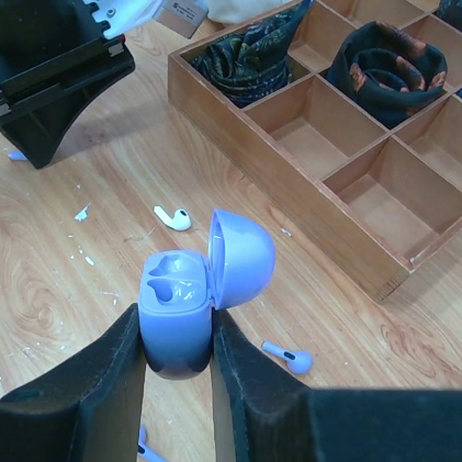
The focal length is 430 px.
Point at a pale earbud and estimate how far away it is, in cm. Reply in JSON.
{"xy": [155, 460], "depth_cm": 24.3}
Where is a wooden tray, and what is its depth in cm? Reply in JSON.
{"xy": [378, 194], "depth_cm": 35.7}
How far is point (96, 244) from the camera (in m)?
0.32
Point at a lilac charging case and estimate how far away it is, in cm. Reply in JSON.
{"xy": [184, 284], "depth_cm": 12.3}
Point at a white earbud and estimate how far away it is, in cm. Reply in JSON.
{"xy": [180, 222], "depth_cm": 32.4}
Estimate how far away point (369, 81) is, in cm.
33.3
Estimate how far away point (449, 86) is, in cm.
42.9
